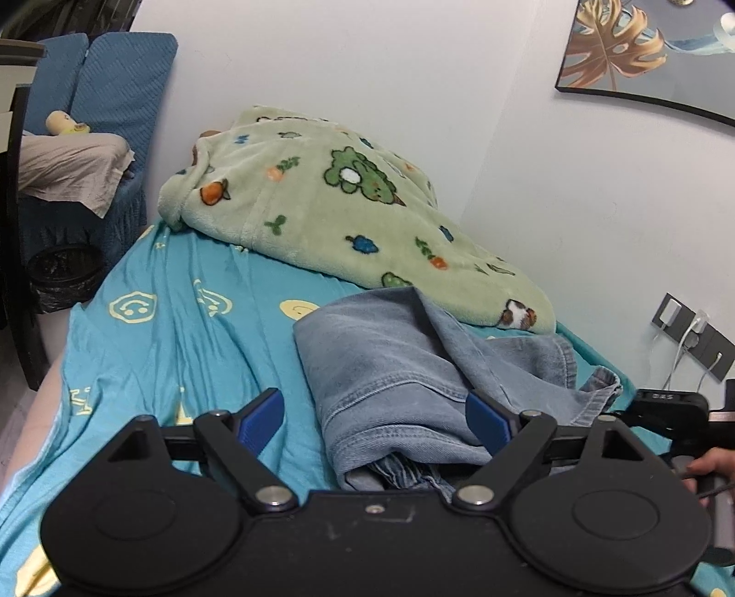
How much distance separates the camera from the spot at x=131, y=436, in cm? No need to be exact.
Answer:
8cm.
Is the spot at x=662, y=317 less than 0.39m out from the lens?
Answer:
Nope.
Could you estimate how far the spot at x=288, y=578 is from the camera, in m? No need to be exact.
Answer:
0.04m.
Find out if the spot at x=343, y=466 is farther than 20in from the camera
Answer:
Nope.
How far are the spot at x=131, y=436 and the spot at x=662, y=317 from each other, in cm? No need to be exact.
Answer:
89cm.
